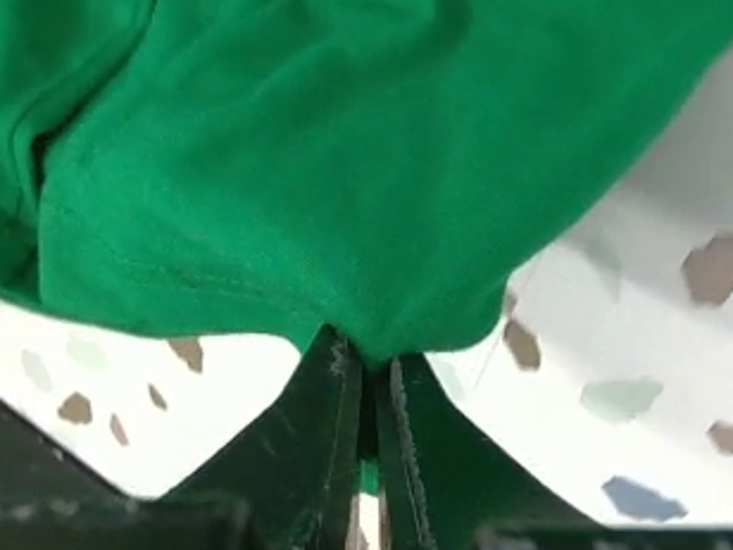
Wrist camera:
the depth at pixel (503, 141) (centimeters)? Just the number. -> 16.1
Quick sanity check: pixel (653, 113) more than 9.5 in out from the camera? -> No
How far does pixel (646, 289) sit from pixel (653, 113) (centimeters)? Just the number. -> 5.4
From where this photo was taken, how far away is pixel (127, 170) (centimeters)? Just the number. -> 17.3
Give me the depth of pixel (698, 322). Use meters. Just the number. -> 0.202
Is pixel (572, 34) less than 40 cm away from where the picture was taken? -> Yes
